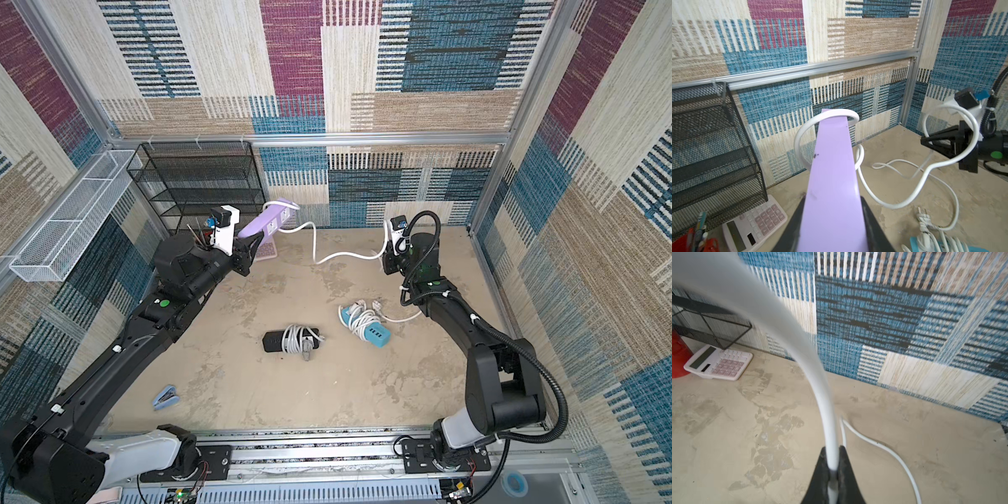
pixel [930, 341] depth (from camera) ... 340 mm
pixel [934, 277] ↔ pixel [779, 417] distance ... 428 mm
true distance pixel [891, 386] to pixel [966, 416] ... 198 mm
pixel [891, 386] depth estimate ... 455 mm
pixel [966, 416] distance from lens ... 396 mm
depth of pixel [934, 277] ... 269 mm
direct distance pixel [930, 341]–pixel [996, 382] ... 178 mm
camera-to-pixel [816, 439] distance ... 326 mm
